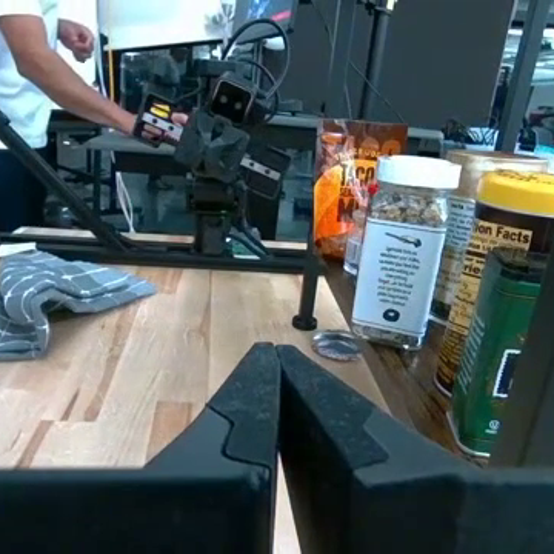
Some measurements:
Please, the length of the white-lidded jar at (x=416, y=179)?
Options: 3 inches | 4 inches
4 inches
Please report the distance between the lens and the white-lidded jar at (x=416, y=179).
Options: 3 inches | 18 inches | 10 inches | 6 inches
10 inches
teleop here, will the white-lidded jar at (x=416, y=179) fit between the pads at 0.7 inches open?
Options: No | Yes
No
